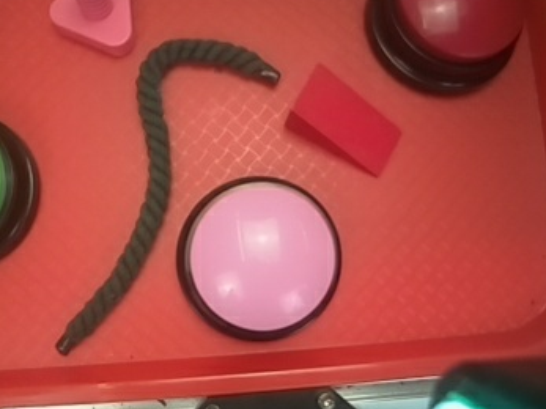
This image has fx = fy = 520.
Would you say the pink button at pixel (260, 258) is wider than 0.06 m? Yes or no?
Yes.
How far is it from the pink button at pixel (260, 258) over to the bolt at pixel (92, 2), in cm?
16.4 cm.
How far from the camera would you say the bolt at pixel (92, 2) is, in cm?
27.2 cm.
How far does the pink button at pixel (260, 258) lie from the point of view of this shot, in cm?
25.4 cm.
